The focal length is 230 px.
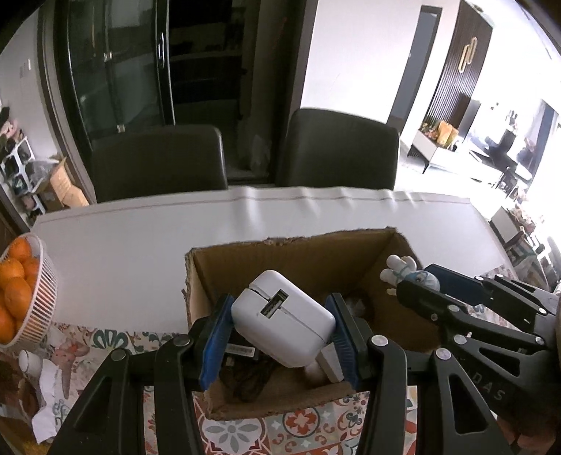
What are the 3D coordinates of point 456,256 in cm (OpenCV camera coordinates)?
(43.9, 6.3, 42.9)

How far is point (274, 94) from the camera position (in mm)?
1243

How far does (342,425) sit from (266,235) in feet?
1.117

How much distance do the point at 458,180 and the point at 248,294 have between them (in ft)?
10.493

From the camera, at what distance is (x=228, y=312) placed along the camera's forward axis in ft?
0.319

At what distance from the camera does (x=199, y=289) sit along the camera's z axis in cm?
20.5

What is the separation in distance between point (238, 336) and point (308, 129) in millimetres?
563

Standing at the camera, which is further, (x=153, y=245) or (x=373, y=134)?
(x=373, y=134)

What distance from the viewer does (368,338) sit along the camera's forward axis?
0.076m

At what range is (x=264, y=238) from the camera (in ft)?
1.322

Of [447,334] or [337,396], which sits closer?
[447,334]

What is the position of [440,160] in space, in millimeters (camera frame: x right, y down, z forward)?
(1789, -788, 1987)

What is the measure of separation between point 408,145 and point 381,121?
4.917 feet

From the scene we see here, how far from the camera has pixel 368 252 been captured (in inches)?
10.26

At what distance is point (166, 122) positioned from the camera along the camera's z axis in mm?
1124

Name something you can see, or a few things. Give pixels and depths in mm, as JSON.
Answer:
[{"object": "counter", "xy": [136, 231], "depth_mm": 379}, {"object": "white charger", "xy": [282, 322], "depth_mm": 87}, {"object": "open cardboard box", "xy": [282, 249], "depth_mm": 217}, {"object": "small white doll", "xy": [401, 267], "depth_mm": 144}]

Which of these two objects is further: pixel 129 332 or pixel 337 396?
pixel 129 332

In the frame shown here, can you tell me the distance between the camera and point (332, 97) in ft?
3.635
